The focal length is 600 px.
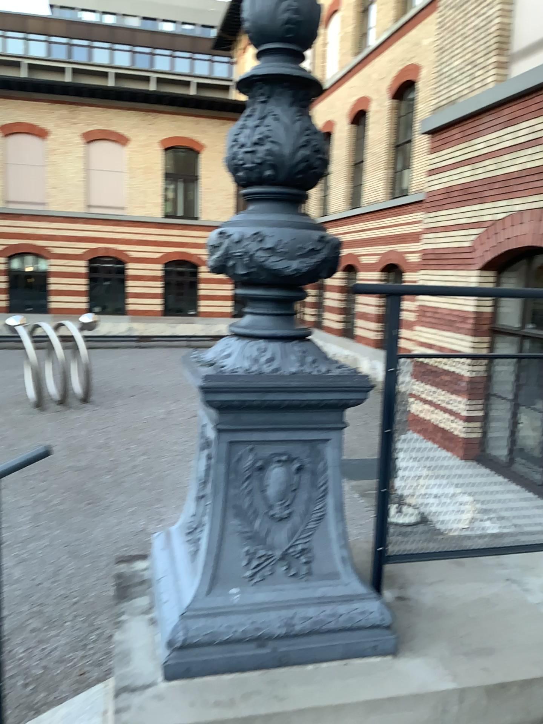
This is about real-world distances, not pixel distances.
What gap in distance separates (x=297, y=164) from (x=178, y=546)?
3.57 feet

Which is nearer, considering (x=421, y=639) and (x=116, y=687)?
(x=116, y=687)

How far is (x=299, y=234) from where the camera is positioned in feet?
5.14

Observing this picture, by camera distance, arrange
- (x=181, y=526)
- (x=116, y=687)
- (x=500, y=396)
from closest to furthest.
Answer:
(x=116, y=687), (x=181, y=526), (x=500, y=396)

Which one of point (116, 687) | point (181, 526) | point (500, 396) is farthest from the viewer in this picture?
point (500, 396)

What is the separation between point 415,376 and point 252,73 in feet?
3.30

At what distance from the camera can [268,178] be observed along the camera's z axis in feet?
5.18

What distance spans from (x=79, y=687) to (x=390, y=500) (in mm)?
1214

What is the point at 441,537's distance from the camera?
1993mm

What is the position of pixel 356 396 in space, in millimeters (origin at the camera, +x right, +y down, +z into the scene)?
(231, 113, 1613)

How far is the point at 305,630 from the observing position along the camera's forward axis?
1579 mm

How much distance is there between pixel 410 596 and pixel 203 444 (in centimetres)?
88

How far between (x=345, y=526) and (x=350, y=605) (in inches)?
13.1

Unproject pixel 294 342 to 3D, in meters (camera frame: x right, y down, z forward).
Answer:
(0.07, -0.03, 1.69)

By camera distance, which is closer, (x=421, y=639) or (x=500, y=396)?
(x=421, y=639)

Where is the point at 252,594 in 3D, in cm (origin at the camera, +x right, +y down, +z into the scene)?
(-5, 64, 159)

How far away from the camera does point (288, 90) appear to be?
5.14 feet

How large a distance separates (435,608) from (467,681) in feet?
1.01

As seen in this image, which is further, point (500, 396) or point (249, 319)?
point (500, 396)

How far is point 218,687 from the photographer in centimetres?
148

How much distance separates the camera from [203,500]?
1.64 meters

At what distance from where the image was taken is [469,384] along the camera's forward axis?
193 centimetres

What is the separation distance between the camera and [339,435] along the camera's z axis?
1.71 metres
